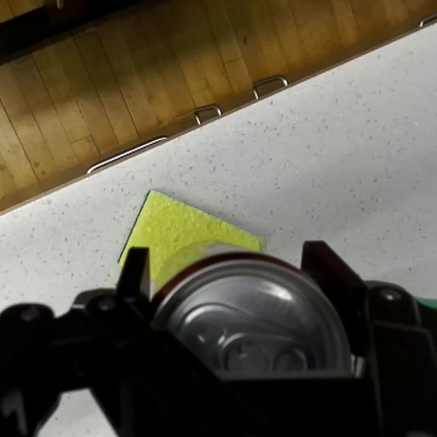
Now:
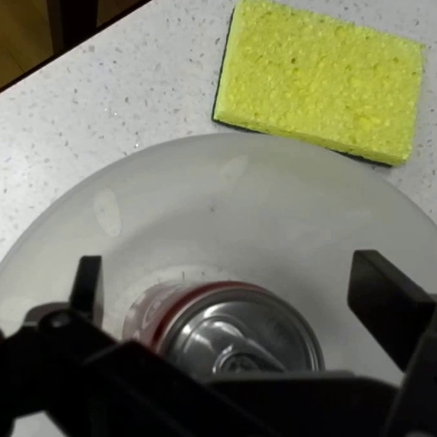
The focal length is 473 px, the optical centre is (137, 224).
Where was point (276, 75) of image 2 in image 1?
[162, 248]
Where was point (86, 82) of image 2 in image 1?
[41, 224]
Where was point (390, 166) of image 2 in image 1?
hidden
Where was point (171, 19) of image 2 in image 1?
[108, 189]
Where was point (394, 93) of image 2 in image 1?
hidden
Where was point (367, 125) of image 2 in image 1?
hidden
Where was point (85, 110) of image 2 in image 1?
[37, 242]
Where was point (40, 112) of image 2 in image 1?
[7, 240]
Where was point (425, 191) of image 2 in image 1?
hidden
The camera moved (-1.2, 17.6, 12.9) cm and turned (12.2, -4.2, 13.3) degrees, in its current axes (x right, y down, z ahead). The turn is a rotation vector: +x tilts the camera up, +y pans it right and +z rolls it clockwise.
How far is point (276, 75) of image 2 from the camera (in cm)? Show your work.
Same point in image 1: (162, 248)
Lens distortion: small
Corrected for the turn = (162, 248) rotated by (-12.2, 4.2, -13.3) degrees = (215, 340)
Parallax in y = 340 − 75 = 265 px
Pixels from centre = 340 − 224 = 116 px
Depth = (focal length × move down − pixels from centre × move ahead) ÷ parallax = (473 × 17.6 − 116 × 12.9) ÷ 265 = (8324.8 − 1496.4) ÷ 265 = 6828.4 ÷ 265 = 25.8 cm
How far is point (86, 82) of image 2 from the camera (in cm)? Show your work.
Same point in image 1: (41, 224)
Lens distortion: small
Corrected for the turn = (41, 224) rotated by (-12.2, 4.2, -13.3) degrees = (89, 343)
Parallax in y = 343 − 82 = 261 px
Pixels from centre = 343 − 224 = 119 px
Depth = (focal length × move down − pixels from centre × move ahead) ÷ parallax = (473 × 17.6 − 119 × 12.9) ÷ 261 = (8324.8 − 1535.1) ÷ 261 = 6789.7 ÷ 261 = 26.0 cm
